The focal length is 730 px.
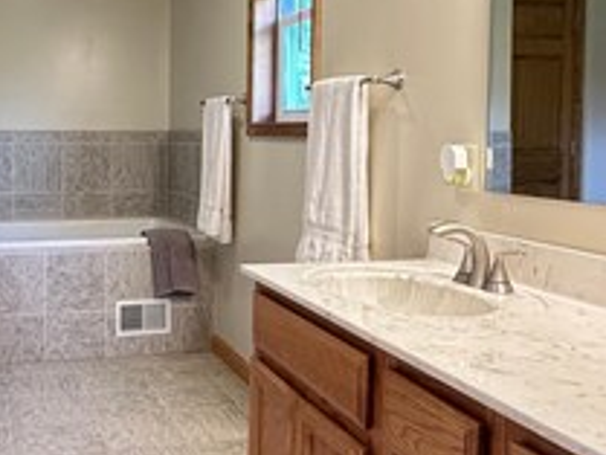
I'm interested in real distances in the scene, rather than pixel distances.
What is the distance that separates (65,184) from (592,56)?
3356 millimetres

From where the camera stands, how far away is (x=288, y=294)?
166 cm

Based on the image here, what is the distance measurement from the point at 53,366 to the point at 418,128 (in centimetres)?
230

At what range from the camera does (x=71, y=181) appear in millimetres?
4350

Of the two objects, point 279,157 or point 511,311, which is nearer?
point 511,311

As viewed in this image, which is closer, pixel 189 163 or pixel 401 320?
pixel 401 320

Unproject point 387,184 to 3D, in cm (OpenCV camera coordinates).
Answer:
(23, -14, 231)

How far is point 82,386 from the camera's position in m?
3.28

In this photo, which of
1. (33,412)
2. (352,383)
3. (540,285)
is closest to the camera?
(352,383)

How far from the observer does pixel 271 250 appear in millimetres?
3169

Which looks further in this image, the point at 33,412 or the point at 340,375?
the point at 33,412

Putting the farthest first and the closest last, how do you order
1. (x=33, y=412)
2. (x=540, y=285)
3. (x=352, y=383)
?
(x=33, y=412)
(x=540, y=285)
(x=352, y=383)

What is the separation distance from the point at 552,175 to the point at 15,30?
3411 millimetres

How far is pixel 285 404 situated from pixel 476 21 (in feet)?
3.41

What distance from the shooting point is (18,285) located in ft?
11.4

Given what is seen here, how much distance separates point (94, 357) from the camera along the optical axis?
12.0ft

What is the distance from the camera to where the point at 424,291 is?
6.04ft

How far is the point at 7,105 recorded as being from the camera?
4.12 m

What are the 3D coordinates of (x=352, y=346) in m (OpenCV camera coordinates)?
(0.07, 0.22, 1.44)

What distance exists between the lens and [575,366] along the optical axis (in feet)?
4.02

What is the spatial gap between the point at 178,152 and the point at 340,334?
3.10m

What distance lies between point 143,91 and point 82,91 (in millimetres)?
392

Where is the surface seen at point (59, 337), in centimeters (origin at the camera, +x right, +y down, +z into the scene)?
(-126, 56, 359)
